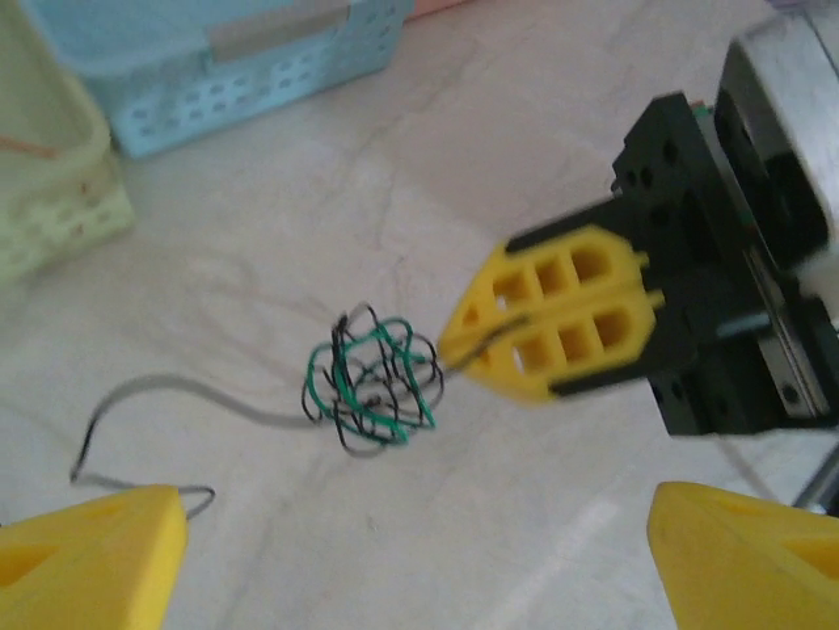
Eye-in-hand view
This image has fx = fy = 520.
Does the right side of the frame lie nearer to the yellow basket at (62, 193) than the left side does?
no
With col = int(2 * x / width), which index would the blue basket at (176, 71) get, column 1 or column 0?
column 0
